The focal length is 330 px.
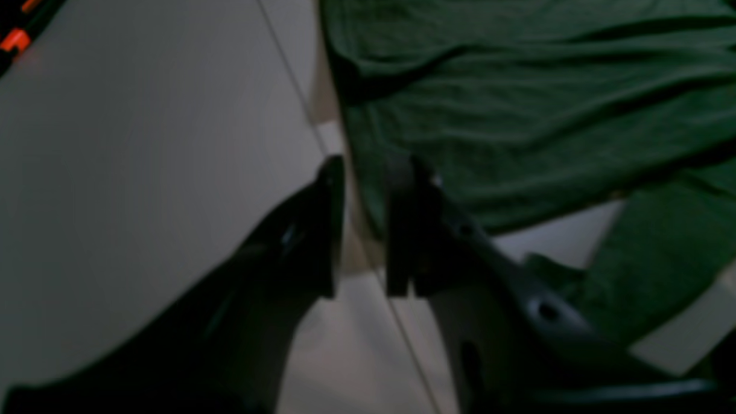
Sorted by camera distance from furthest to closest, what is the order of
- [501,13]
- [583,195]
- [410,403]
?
[501,13] > [583,195] > [410,403]

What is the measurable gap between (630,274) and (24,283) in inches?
13.48

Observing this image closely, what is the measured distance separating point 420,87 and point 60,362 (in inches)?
11.03

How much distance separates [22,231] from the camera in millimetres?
183

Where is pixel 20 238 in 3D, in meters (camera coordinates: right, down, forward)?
(-0.191, 0.017, 0.181)

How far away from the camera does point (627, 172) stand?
0.800ft

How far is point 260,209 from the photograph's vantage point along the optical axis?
203 millimetres

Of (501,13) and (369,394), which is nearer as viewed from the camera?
(369,394)

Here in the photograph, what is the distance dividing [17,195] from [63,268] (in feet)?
0.205

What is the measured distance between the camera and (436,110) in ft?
0.851

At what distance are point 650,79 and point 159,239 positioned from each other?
1.408 ft

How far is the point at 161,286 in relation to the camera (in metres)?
0.174

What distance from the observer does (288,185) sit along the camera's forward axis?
21.3 cm

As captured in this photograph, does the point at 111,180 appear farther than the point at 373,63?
No

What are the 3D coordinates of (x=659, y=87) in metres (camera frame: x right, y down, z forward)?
(0.273, -0.112, 0.298)

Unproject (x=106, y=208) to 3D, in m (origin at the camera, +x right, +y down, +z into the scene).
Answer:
(-0.153, 0.001, 0.194)

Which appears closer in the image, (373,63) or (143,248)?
(143,248)

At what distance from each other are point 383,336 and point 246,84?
0.694 ft

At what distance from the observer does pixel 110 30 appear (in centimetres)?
27.6

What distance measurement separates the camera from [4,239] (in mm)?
180

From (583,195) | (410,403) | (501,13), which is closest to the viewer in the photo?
(410,403)

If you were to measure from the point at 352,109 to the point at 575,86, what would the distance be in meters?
0.205

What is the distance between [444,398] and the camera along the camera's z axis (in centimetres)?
15.7
